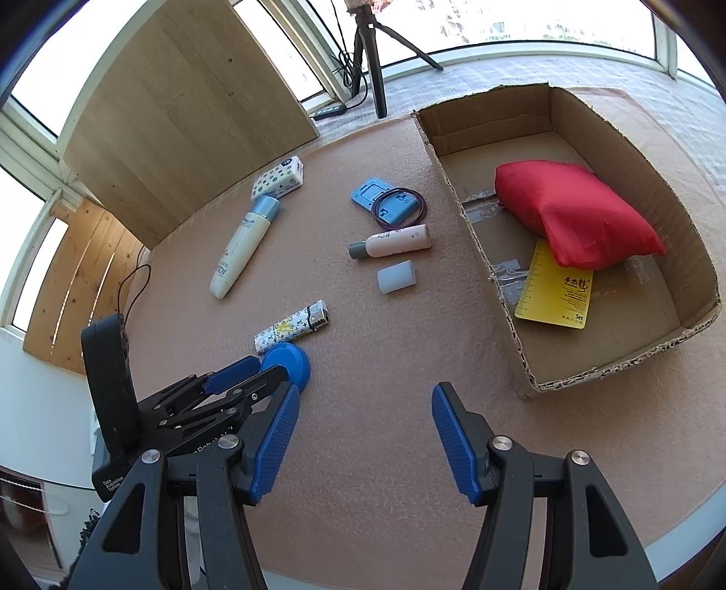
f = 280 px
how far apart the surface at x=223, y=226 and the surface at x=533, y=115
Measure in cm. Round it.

46

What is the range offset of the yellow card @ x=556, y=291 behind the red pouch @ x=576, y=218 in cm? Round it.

3

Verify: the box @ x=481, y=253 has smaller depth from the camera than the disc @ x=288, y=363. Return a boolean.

True

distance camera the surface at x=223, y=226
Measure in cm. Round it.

40

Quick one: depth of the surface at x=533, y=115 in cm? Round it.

20

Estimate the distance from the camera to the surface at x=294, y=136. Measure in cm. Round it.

38

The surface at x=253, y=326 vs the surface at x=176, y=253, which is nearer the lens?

surface at x=253, y=326

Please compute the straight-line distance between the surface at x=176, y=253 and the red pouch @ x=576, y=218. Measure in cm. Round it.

61

